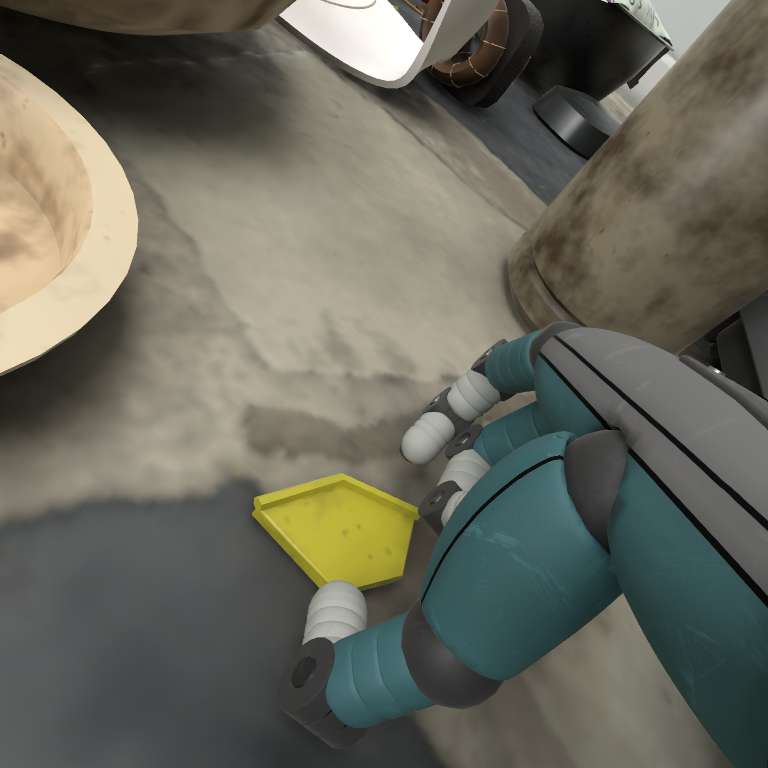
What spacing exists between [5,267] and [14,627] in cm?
9.4

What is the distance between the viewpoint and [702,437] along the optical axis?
66 millimetres

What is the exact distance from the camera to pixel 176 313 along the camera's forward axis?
17.2 cm

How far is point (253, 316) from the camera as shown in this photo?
0.620ft

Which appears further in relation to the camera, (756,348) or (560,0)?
(560,0)

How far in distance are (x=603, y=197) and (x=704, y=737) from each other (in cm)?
21.6

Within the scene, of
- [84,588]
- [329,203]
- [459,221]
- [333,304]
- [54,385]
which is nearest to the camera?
[84,588]

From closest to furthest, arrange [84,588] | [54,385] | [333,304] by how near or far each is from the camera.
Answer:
[84,588]
[54,385]
[333,304]

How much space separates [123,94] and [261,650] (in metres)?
0.224

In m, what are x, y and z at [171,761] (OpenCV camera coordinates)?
(-0.041, 0.073, 0.105)

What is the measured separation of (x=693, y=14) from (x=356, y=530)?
1341 millimetres

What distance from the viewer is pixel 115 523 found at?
126 mm

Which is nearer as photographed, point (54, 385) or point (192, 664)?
point (192, 664)

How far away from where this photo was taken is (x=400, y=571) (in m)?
0.152

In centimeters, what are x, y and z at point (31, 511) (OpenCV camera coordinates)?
(-7.7, 2.8, 11.8)

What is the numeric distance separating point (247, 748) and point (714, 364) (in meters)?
0.370

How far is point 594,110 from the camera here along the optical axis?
0.606 m

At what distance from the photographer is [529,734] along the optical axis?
149 mm

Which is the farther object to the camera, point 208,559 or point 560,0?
point 560,0

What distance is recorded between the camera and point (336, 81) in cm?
35.8

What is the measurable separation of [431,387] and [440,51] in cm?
25.1

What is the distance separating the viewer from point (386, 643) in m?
0.094

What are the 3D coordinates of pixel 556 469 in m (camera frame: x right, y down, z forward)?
(0.024, 0.012, 0.076)
